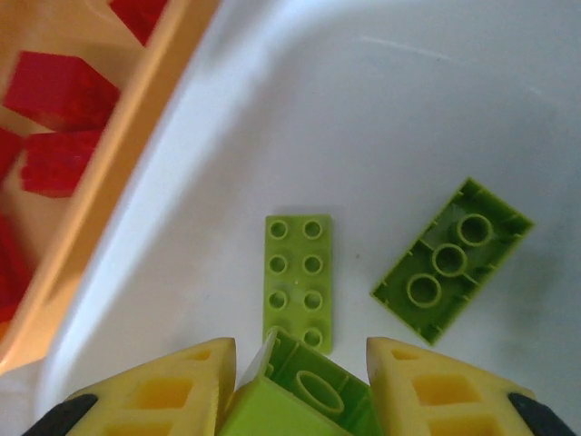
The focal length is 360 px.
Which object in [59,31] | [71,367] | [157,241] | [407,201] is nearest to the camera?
[71,367]

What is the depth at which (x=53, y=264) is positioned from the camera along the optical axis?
0.129 m

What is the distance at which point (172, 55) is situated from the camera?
0.473 feet

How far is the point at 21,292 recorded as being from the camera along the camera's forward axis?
0.611 feet

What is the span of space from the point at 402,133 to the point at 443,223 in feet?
0.174

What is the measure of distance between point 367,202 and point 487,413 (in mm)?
124

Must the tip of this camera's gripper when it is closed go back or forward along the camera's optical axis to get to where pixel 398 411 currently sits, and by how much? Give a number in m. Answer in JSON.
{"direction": "back", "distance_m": 0.034}

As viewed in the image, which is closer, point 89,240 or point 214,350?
point 214,350

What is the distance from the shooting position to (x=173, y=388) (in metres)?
0.070

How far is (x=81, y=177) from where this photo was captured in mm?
183

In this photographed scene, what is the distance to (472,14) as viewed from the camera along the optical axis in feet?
0.500

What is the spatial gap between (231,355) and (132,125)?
0.100m

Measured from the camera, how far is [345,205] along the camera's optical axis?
0.176m

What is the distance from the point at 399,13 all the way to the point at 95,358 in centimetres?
20.3

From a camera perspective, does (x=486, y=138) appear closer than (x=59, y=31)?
Yes

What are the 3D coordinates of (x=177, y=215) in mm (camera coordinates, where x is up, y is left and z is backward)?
(3, 49, -156)

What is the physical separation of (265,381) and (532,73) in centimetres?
17.5

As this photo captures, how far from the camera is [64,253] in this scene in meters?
0.131

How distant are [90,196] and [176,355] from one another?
0.270ft

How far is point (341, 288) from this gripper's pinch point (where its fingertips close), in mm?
81

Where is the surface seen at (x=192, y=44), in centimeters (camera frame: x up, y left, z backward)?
(7.7, 4.3, -15.3)

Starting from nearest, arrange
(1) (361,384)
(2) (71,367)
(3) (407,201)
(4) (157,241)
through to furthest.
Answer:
(1) (361,384) < (2) (71,367) < (4) (157,241) < (3) (407,201)

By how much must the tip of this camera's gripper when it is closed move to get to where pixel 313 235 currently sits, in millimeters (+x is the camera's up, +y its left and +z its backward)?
(29, -10, -74)

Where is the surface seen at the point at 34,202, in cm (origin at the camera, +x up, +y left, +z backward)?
(1.2, 15.3, -21.1)

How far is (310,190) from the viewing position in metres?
0.181

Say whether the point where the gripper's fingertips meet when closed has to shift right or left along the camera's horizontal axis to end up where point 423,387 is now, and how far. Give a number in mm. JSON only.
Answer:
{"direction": "right", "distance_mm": 25}

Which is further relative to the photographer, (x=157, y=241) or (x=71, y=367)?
(x=157, y=241)
